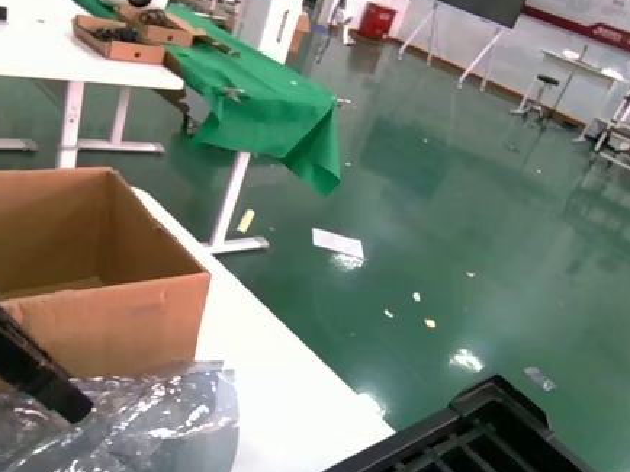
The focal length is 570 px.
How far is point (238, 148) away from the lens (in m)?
1.95

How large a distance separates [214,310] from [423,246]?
2366mm

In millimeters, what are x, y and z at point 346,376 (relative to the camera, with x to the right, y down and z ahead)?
(105, 482, 1927)

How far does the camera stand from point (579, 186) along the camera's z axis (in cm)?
515.1

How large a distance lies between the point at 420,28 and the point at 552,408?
19.585 feet

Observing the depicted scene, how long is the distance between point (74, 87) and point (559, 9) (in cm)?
621.3

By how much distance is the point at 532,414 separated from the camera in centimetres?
53.0

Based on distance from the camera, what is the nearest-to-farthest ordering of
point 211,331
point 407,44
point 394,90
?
point 211,331 → point 394,90 → point 407,44

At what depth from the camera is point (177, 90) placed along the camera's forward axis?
182.2cm

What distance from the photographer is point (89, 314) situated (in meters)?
0.47

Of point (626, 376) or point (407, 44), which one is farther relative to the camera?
point (407, 44)

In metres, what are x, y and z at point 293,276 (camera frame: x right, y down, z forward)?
(-0.090, 0.172, 2.376)

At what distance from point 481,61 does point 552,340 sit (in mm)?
5154

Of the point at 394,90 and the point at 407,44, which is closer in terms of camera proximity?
the point at 394,90

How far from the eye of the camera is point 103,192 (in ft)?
2.28

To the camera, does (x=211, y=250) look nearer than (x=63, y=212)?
No

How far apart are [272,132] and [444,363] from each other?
107.6 centimetres

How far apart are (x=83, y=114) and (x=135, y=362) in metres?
2.96

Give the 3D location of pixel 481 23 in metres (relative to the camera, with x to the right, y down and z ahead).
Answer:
(1.930, -2.464, 6.861)

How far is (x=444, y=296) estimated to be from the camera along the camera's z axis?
8.634 ft

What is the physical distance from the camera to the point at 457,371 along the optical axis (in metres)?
2.16

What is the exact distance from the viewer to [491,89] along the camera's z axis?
7.06 meters

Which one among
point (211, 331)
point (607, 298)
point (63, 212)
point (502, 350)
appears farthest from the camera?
point (607, 298)
